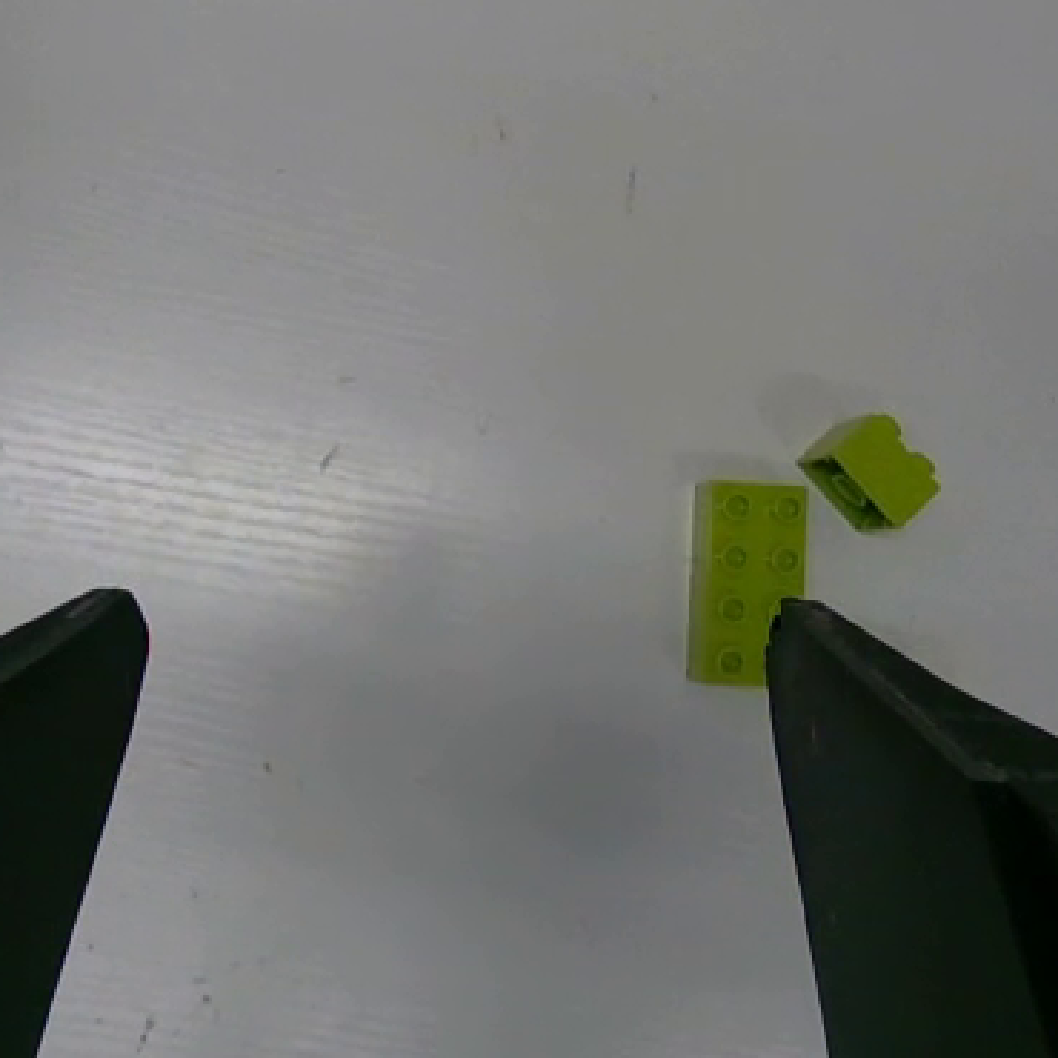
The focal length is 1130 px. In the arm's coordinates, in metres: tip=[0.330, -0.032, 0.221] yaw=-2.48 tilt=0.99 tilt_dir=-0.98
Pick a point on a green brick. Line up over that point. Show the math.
Green brick: pixel (747, 521)
Where the gripper would land: (399, 616)
Gap right in the picture ≈ 0.106 m
Gap up in the picture ≈ 0.029 m
Picture right, in the arm's axes = (cos(yaw), sin(yaw)) = (cos(-2.48), sin(-2.48)) = (-0.789, -0.614)
Picture up, in the arm's axes = (-sin(yaw), cos(yaw)) = (0.614, -0.789)
Move = gap right · picture right + gap up · picture up = 0.106 · (-0.789, -0.614) + 0.029 · (0.614, -0.789) = (-0.066, -0.088) m
Goal = tip + move = (0.330, -0.032) + (-0.066, -0.088) = (0.264, -0.120) m
Length of the move = √((-0.066)² + (-0.088)²) = 0.110 m
Lined up already (within 0.02 m)? 0.110 ≥ 0.02, so no
